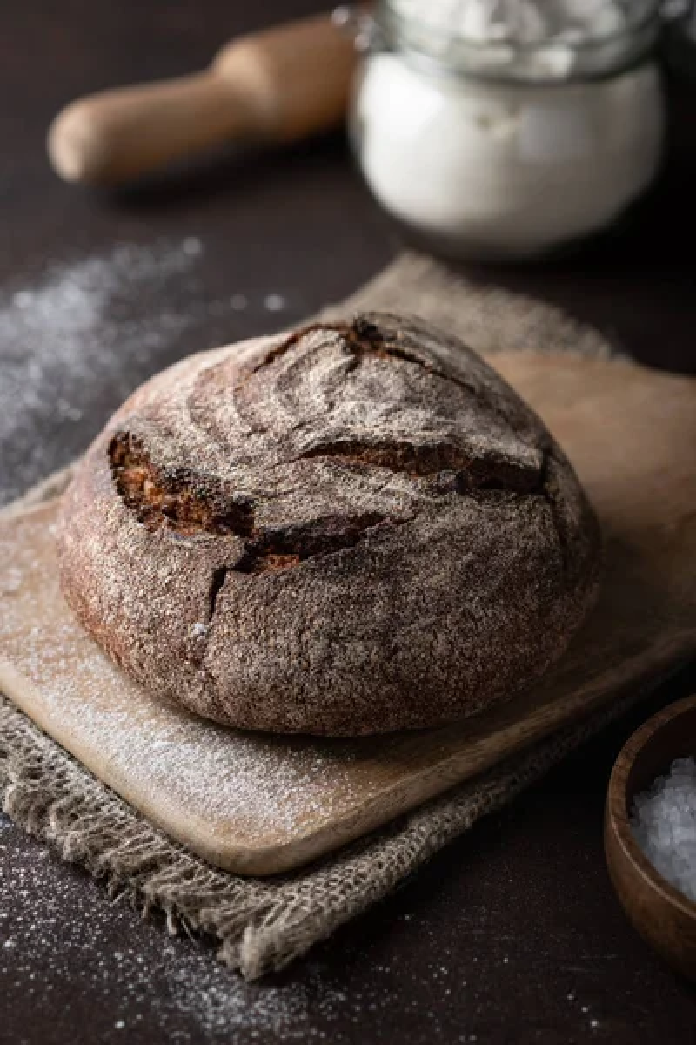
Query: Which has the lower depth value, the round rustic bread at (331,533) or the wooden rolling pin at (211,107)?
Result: That's the round rustic bread.
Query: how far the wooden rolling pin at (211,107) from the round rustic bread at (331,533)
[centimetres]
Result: Close to 43.8cm.
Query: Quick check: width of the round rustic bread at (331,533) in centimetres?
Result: 18.9cm or so.
